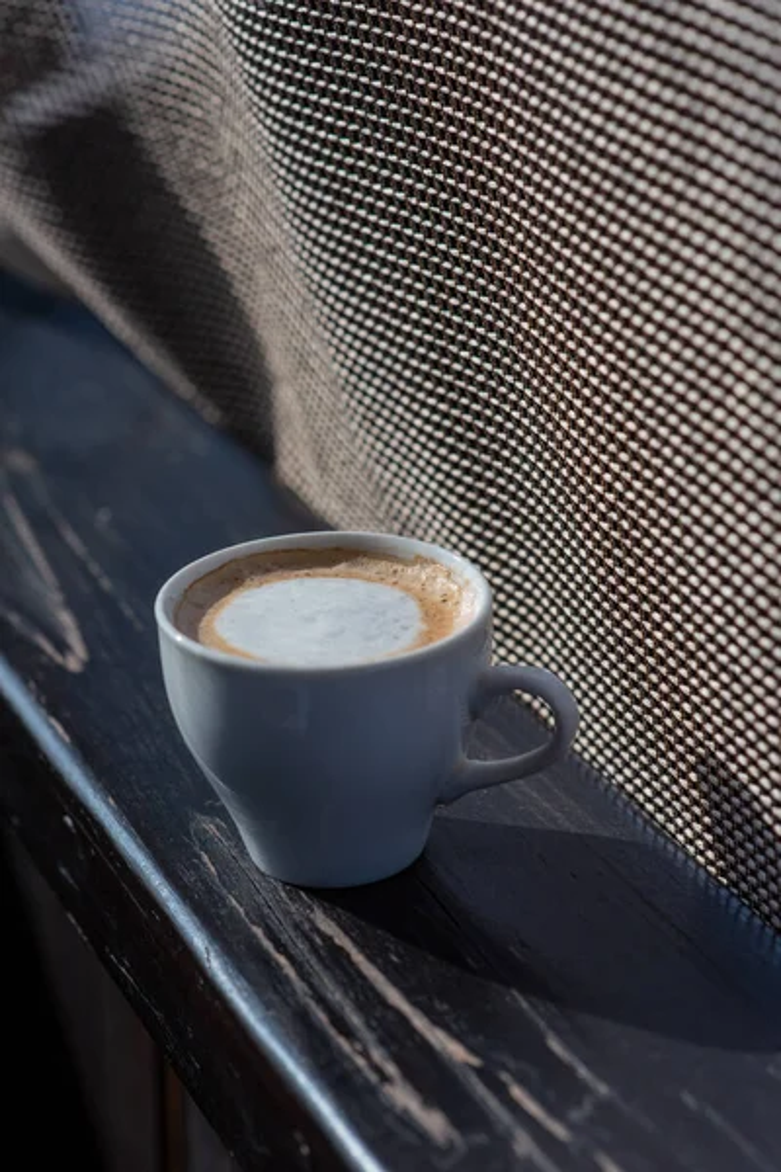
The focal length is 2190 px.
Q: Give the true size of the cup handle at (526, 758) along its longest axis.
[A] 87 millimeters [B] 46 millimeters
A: B
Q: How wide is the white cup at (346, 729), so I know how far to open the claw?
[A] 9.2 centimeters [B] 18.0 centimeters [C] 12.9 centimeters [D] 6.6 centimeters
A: A
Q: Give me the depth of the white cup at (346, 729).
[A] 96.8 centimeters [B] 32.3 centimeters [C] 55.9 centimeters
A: C
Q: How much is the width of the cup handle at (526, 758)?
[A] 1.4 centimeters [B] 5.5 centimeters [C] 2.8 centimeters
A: C
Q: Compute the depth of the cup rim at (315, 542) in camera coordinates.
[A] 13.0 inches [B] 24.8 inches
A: B
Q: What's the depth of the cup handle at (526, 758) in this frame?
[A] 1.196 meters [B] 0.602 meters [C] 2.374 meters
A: B
